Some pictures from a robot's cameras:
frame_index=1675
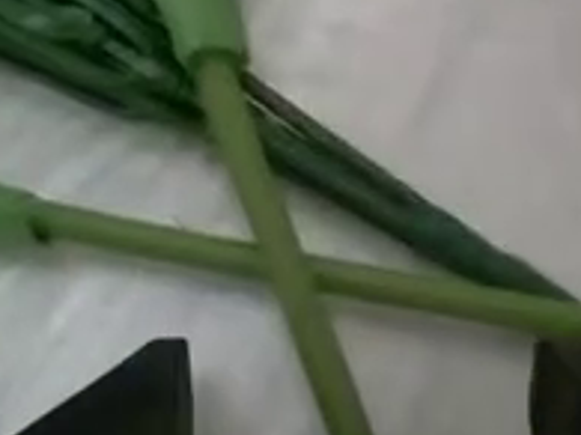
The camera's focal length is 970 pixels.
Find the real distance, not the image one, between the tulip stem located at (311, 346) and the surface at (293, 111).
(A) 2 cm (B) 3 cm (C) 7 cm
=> B
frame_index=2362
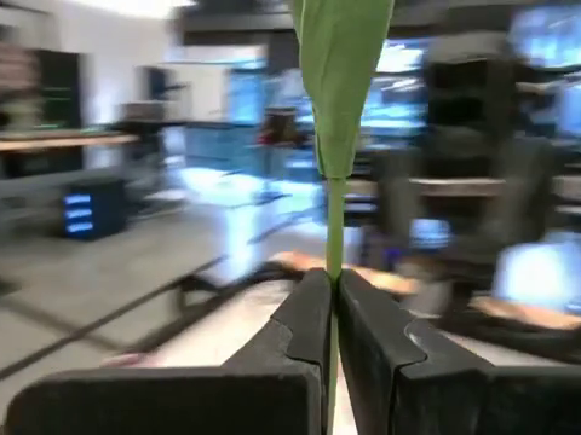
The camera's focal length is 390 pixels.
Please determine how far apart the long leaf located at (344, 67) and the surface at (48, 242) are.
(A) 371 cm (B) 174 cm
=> A
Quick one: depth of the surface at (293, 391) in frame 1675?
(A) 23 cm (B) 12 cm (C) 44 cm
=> B
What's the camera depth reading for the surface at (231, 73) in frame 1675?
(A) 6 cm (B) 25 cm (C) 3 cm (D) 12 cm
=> D
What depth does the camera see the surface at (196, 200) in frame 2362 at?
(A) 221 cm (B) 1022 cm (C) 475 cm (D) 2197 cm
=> C
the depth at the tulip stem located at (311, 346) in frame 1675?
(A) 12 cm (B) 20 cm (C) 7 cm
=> A
